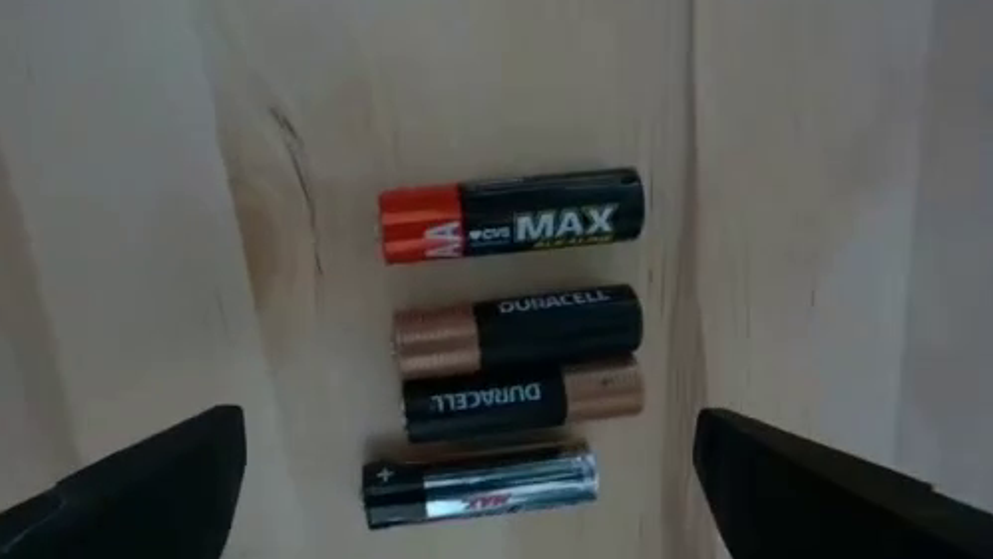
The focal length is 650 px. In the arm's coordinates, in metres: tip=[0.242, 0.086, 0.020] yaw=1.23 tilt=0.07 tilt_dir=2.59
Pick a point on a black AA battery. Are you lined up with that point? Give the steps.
Black AA battery: at (540, 476)
Spot straight below the gripper: (463, 381)
Error right in the image: about 0.017 m
Error up in the image: about -0.021 m
Image right, in the arm's axes = (cos(yaw), sin(yaw)) = (cos(1.23), sin(1.23)) = (0.334, 0.942)
Image up, in the arm's axes = (-sin(yaw), cos(yaw)) = (-0.942, 0.334)
Move = error right * image right + error up * image up = 0.017 * (0.334, 0.942) + (-0.021) * (-0.942, 0.334) = (0.025, 0.009) m
Target = tip + move = (0.242, 0.086) + (0.025, 0.009) = (0.267, 0.095) m
Length of the move = sqrt(0.025^2 + 0.009^2) = 0.027 m
Lined up (within 0.02 m)? 0.027 >= 0.02, so no
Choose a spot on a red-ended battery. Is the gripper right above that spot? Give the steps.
Red-ended battery: at (506, 215)
Spot straight below the gripper: (463, 381)
Error right in the image: about 0.007 m
Error up in the image: about 0.033 m
Image right, in the arm's axes = (cos(yaw), sin(yaw)) = (cos(1.23), sin(1.23)) = (0.334, 0.942)
Image up, in the arm's axes = (-sin(yaw), cos(yaw)) = (-0.942, 0.334)
Move = error right * image right + error up * image up = 0.007 * (0.334, 0.942) + 0.033 * (-0.942, 0.334) = (-0.029, 0.018) m
Target = tip + move = (0.242, 0.086) + (-0.029, 0.018) = (0.213, 0.104) m
Length of the move = sqrt((-0.029)^2 + 0.018^2) = 0.034 m
Lined up (within 0.02 m)? 0.034 >= 0.02, so no
